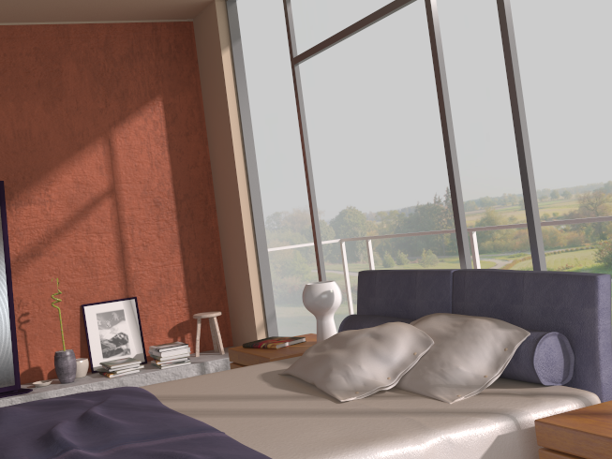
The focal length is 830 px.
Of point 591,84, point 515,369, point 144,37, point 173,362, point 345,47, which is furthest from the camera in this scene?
point 345,47

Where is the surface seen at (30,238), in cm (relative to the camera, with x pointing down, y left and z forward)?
(7, 220, 652)

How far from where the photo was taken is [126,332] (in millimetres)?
6764

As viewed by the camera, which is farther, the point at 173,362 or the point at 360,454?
the point at 173,362

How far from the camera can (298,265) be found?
24.1 meters

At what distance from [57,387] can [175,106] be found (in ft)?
8.40

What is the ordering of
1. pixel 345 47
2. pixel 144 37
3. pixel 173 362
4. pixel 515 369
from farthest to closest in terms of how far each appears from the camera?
pixel 345 47, pixel 144 37, pixel 173 362, pixel 515 369

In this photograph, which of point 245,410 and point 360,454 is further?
point 245,410

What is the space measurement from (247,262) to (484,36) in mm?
17697

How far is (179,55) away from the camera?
281 inches

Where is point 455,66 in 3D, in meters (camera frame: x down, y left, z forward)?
(-4.47, -4.07, 22.89)

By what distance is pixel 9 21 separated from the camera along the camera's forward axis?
6469 mm

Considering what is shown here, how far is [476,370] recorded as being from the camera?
3044mm

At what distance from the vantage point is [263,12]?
24.1 metres

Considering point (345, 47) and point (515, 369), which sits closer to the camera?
point (515, 369)

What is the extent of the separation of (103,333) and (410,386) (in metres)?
4.08

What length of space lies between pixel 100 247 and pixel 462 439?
186 inches

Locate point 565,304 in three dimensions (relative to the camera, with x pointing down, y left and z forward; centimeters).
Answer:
(27, -94, 310)

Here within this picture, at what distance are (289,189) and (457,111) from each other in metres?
5.19

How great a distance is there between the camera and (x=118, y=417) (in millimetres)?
3147

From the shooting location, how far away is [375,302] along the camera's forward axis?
4.29m

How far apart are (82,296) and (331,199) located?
57.0ft

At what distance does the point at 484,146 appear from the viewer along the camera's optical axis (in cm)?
2278
